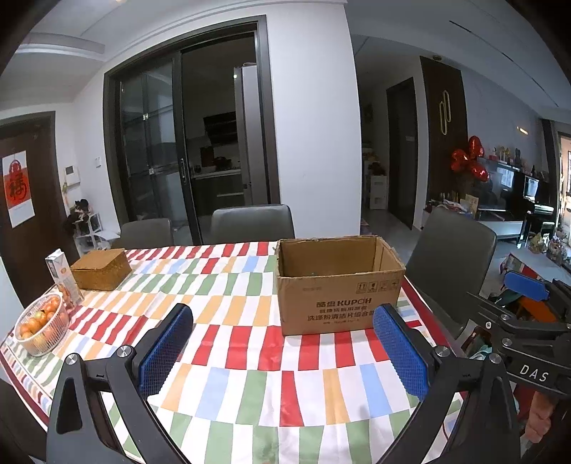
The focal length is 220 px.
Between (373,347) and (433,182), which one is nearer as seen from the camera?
(373,347)

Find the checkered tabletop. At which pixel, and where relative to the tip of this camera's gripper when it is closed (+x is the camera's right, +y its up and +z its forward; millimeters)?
(249, 378), offset (-57, -200, 195)

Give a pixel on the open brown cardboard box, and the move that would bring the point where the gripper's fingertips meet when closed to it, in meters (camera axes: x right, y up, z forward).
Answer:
(337, 281), offset (0.090, -0.029, 0.217)

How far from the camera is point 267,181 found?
155.2 cm

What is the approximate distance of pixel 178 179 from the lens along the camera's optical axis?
5.288ft

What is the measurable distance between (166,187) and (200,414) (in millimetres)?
1797

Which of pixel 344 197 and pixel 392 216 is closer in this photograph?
pixel 344 197

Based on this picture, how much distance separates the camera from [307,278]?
1.140 ft

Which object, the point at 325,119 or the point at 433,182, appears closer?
the point at 325,119

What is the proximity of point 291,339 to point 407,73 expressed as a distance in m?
3.252

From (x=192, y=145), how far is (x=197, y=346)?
3907 millimetres

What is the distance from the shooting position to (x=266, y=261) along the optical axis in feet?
2.307

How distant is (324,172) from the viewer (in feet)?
4.738

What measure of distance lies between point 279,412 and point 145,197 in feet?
6.553

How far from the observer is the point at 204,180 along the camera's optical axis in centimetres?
341.3

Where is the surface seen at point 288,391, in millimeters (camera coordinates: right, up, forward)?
(10, -242, 299)

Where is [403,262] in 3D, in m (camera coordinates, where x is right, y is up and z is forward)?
(1.198, -0.191, 1.938)

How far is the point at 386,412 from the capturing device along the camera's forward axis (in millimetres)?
234

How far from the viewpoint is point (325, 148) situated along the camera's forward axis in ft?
4.499
